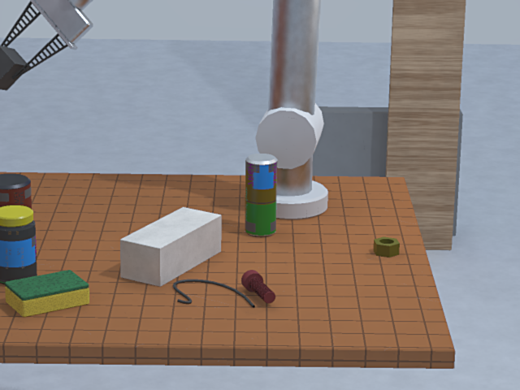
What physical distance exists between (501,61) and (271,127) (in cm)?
416.0

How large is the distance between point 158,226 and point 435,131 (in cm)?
197.8

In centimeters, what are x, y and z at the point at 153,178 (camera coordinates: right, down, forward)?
(-20.0, -3.1, 285.7)

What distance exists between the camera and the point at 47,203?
271.1 cm

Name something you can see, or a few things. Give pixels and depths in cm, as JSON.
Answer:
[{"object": "box", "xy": [170, 246], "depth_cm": 235.0}]

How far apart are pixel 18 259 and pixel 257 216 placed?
432mm

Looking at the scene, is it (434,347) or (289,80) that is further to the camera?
(289,80)

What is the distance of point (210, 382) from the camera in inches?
139.39

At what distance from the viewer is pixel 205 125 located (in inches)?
220.02

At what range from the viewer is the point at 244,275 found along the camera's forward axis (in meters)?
2.325

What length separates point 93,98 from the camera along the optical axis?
5.925 meters

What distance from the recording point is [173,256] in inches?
93.04

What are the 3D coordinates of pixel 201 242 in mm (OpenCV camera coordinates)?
(-93, 76, 2433)

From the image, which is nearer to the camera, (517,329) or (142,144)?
(517,329)

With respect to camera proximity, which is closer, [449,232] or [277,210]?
[277,210]

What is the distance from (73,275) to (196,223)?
23.7cm

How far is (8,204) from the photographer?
8.069 ft

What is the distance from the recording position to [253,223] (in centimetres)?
255.1
